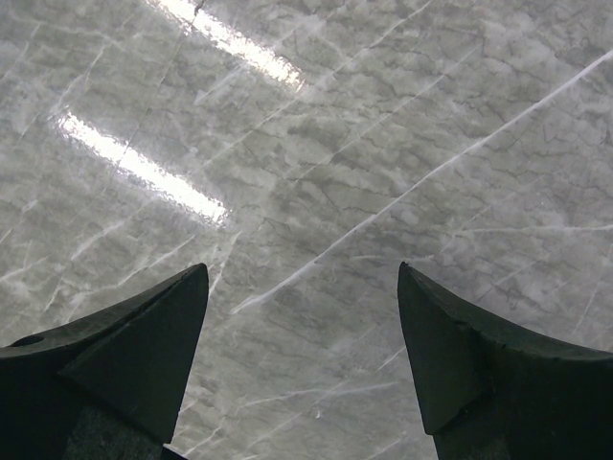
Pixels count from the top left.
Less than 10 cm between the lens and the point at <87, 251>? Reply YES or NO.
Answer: NO
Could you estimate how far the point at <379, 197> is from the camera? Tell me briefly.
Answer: Estimated at 20.7 cm.
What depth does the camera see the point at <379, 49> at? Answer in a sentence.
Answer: Its depth is about 19.2 cm.
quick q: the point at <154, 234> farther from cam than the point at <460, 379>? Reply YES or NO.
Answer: YES
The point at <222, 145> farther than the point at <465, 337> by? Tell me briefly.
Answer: Just about 12.2 cm.
